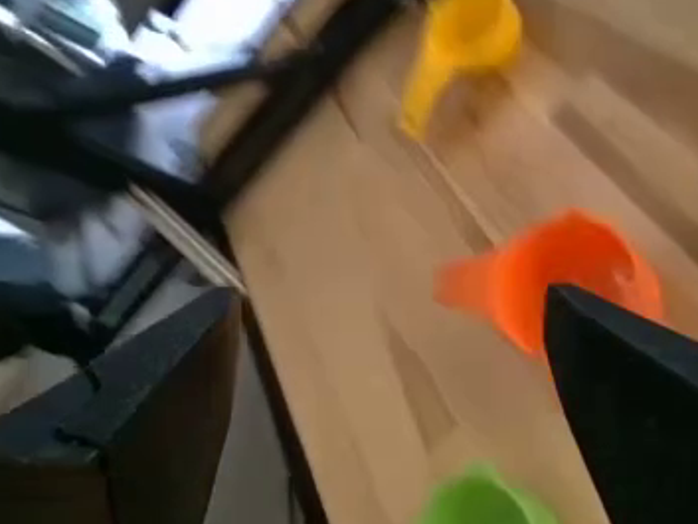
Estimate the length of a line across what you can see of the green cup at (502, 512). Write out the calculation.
True size ~ 7.3 cm
Endpoints: (424, 512), (552, 512)
Size in the image = 552 - 424 = 128 px
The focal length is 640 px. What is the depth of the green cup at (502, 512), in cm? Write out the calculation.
Distance = focal length * true size / size in the image = 640 * 7.3 / 128 = 36.5 cm
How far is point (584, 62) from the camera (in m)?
0.463
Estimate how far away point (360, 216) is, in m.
0.570
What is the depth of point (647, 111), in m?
0.417
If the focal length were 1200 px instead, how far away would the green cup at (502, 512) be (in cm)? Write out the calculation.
Distance = focal length * true size / size in the image = 1200 * 7.3 / 128 = 68.4 cm
